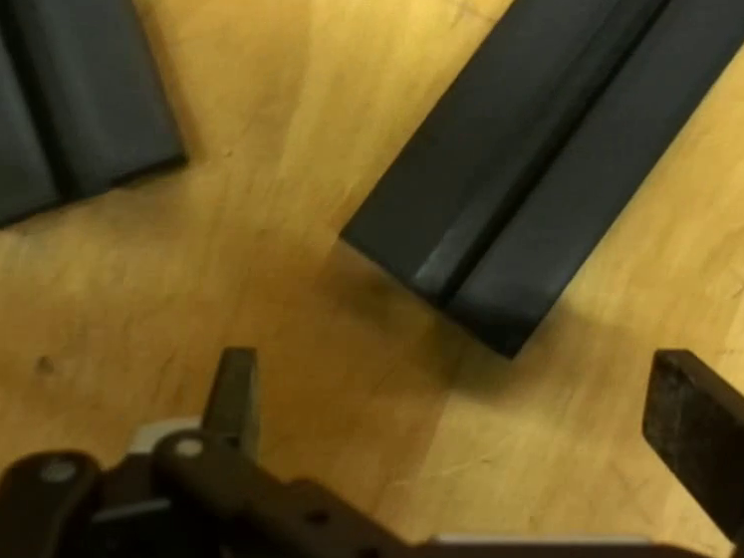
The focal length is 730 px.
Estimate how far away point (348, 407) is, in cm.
22.7
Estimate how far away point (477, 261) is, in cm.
21.9
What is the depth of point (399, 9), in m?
0.228
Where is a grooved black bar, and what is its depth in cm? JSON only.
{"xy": [507, 295], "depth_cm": 21.7}
